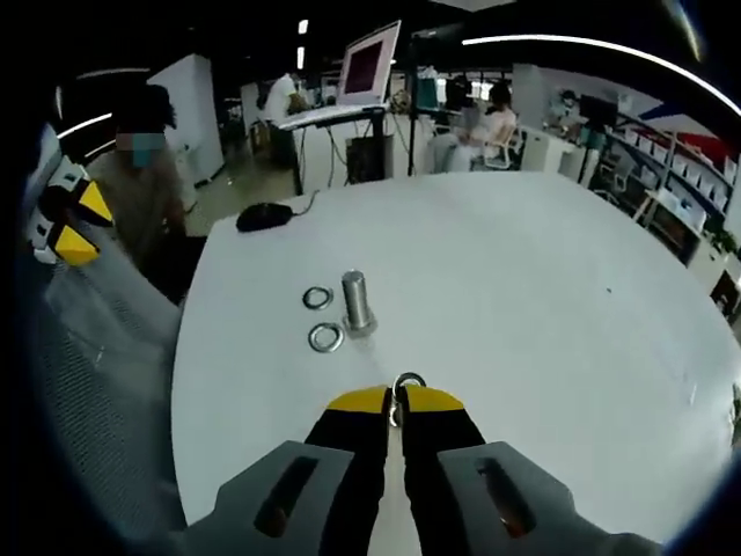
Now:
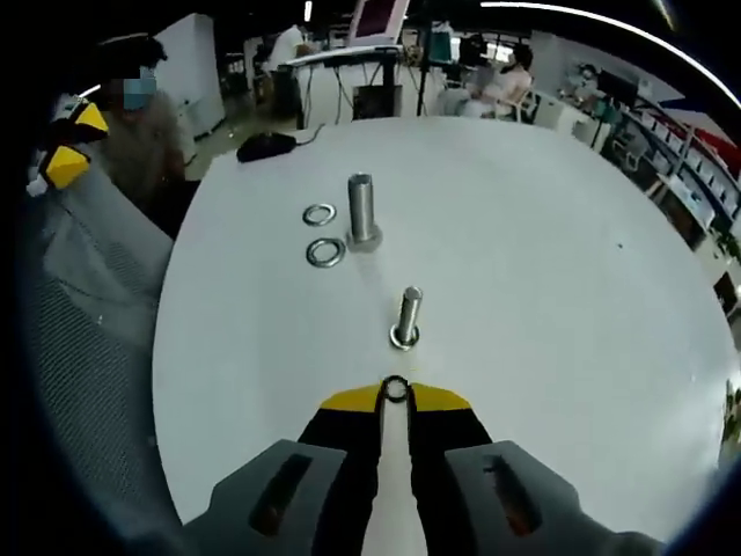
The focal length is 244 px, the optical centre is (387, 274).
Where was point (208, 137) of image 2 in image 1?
[208, 184]
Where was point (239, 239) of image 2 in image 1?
[244, 318]
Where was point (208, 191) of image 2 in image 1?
[211, 262]
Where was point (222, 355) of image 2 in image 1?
[238, 428]
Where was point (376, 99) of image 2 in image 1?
[368, 151]
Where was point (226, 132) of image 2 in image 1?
[225, 180]
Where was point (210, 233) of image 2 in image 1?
[215, 308]
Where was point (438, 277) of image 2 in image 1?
[429, 358]
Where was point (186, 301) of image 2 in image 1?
[199, 375]
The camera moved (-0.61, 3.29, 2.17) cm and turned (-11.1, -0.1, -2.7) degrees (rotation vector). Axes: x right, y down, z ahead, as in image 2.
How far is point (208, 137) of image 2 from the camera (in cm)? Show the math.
Match in image 1: (208, 184)
Lens distortion: too large to triangulate
Depth by eye: about 253.3 cm
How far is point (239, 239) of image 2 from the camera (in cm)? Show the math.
Match in image 1: (244, 318)
Lens distortion: too large to triangulate
Depth by eye: about 22.0 cm
